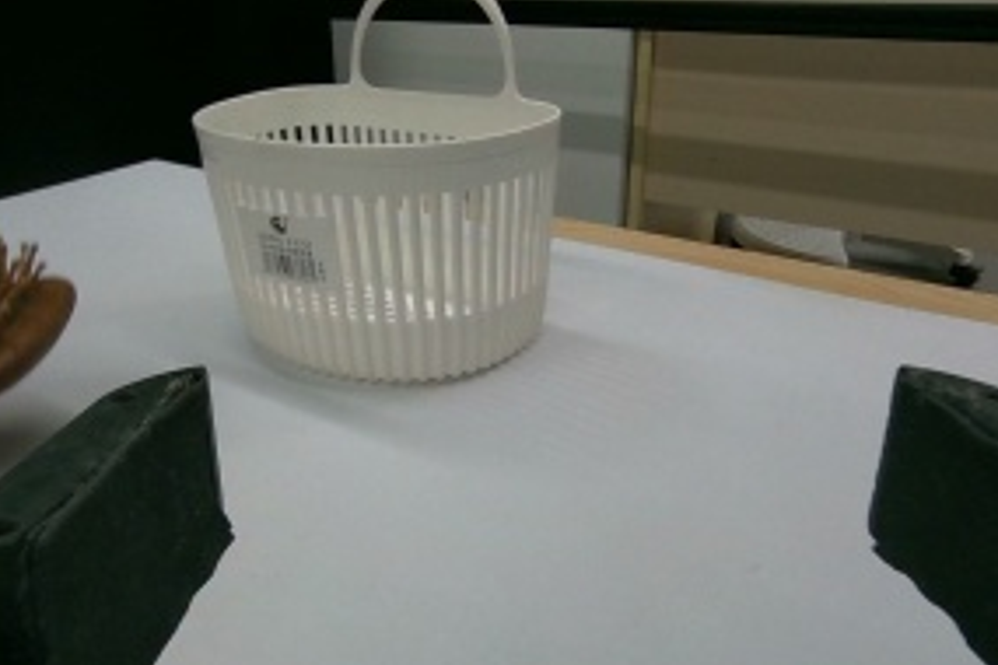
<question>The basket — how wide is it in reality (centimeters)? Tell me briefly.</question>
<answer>Around 15.8 cm, I'd say.</answer>
